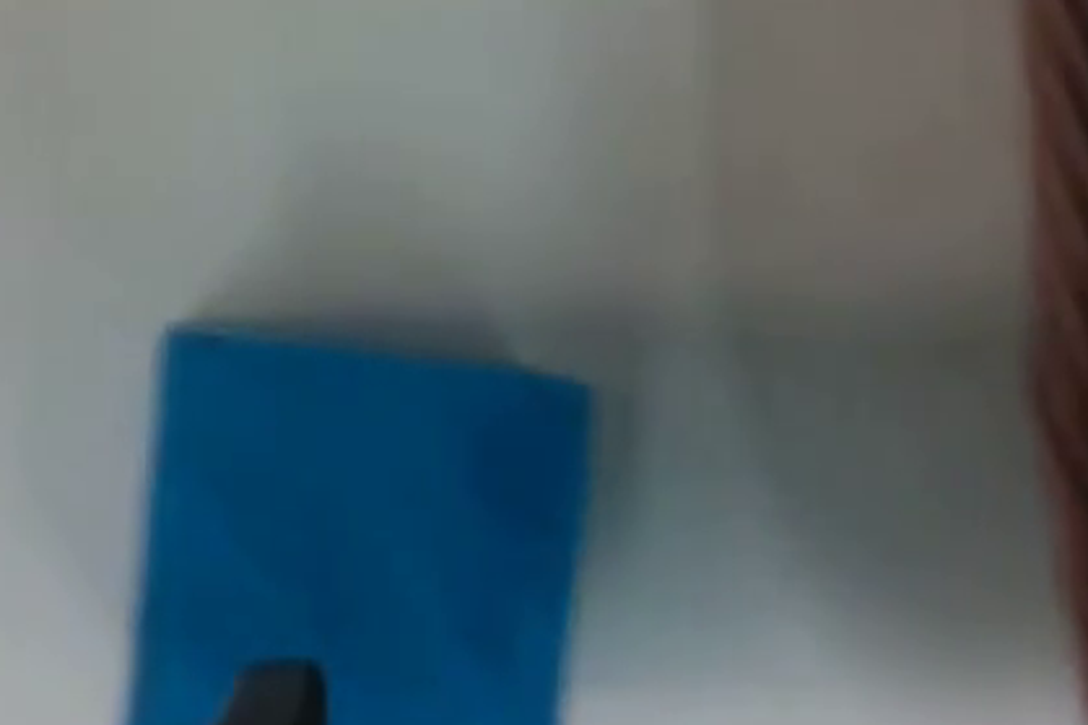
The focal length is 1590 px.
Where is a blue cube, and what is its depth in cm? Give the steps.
Location: (359, 565)
Endpoints: (145, 541), (573, 591)
Apparent size = sqrt((573 - 145)^2 + (591 - 541)^2) = 431 px
Real size: about 4.9 cm
Depth = focal length * real size / apparent size = 1590 * 4.9 / 431 = 18.1 cm
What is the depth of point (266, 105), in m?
0.23
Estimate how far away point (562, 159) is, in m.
0.23
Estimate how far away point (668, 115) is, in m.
0.23
